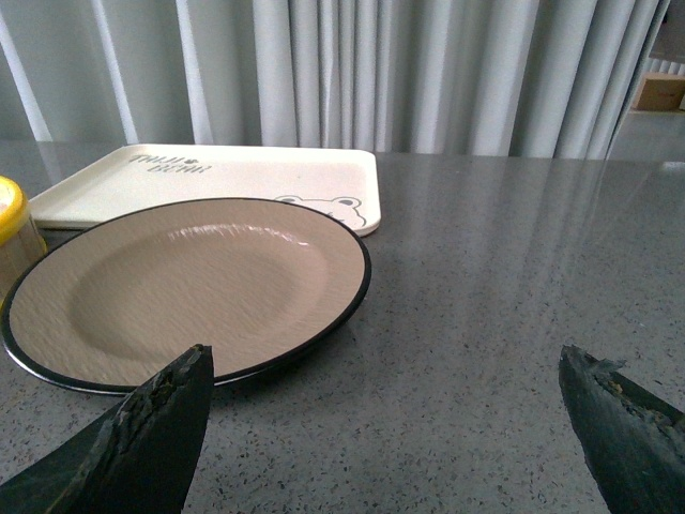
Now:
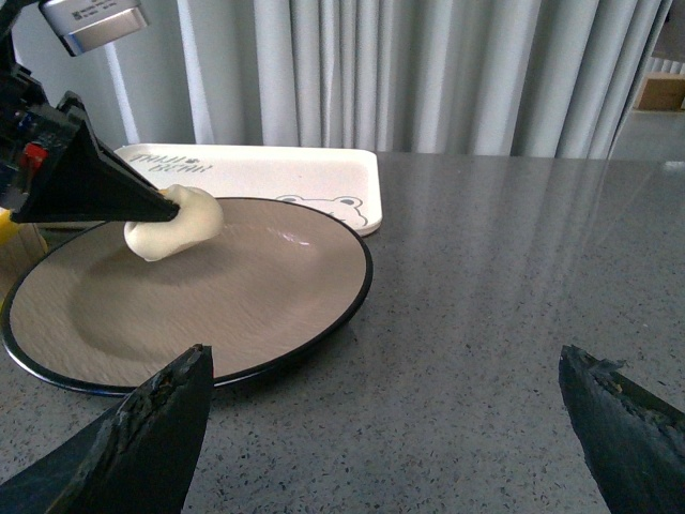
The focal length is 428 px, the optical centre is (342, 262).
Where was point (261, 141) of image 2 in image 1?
[260, 142]
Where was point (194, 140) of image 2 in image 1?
[193, 141]
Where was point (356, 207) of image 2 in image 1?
[355, 207]
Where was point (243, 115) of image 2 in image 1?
[242, 115]
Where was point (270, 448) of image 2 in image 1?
[269, 447]
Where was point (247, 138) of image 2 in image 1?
[246, 139]
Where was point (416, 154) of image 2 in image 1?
[415, 155]
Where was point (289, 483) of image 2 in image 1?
[288, 482]
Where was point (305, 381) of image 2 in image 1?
[304, 381]
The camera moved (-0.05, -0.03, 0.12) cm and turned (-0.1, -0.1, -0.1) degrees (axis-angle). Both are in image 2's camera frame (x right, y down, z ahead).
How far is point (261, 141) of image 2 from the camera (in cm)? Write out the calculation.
Same point in image 1: (260, 142)
Lens distortion: small
With the camera's turn undone = (260, 142) rotated by (0.1, 0.1, 0.1) degrees = (261, 141)
Parallax in x = 261 - 261 = 0 px, too small to triangulate
Depth by eye ≈ 73.2 cm
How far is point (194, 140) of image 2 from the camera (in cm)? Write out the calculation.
Same point in image 1: (193, 141)
Lens distortion: small
With the camera's turn undone = (193, 141) rotated by (0.1, 0.1, 0.1) degrees = (194, 140)
Parallax in x = 194 - 194 = 0 px, too small to triangulate
Depth by eye ≈ 75.4 cm
